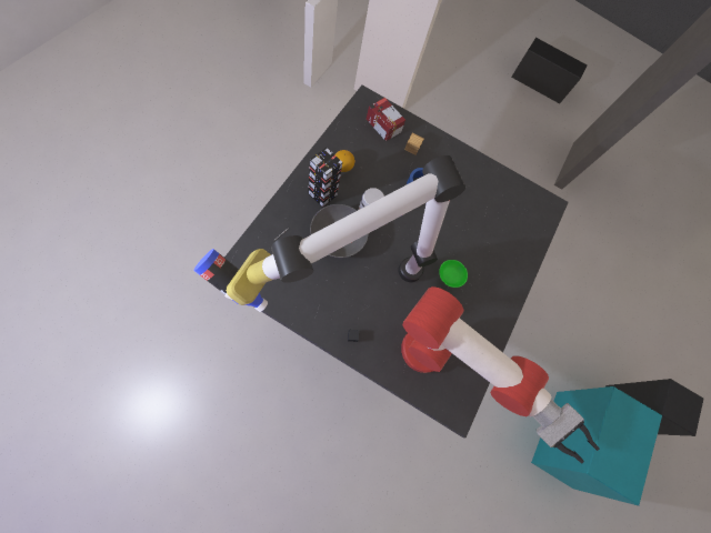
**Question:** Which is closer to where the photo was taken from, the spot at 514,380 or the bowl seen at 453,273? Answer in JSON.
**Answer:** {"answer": "spot at 514,380"}

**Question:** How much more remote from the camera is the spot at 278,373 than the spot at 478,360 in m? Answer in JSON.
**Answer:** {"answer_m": 1.01}

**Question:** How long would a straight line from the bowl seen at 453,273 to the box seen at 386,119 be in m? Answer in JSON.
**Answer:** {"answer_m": 0.61}

